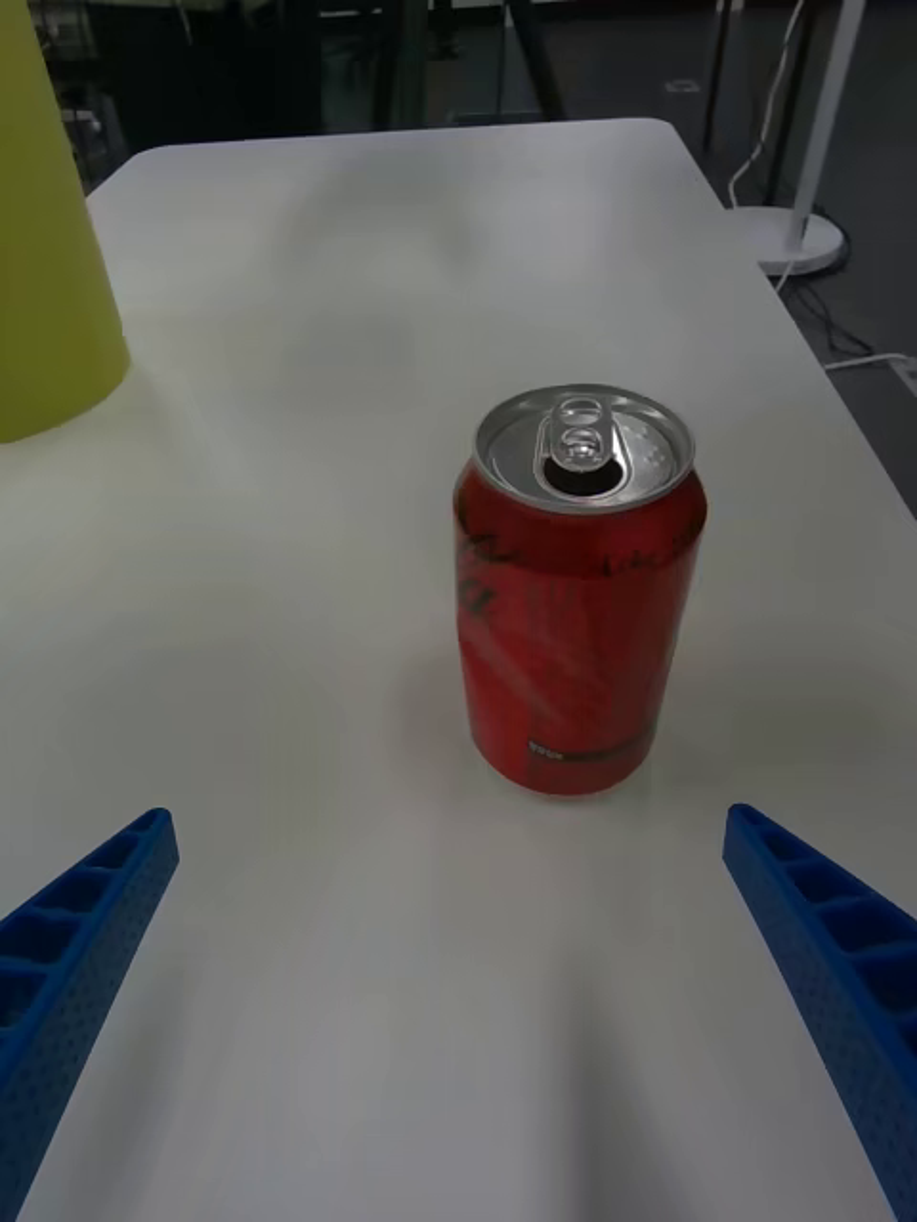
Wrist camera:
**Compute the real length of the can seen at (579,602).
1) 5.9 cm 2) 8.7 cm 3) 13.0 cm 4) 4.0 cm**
3) 13.0 cm

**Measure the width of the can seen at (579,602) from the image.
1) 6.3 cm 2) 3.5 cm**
1) 6.3 cm

